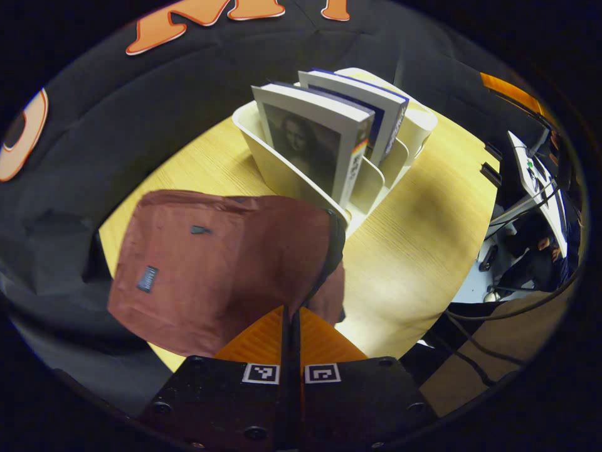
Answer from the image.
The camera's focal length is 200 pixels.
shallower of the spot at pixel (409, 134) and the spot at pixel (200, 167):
the spot at pixel (409, 134)
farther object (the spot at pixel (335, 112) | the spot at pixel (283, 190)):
the spot at pixel (283, 190)
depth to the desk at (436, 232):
13.9in
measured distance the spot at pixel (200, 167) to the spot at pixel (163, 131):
5.9in
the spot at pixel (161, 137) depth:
14.1in
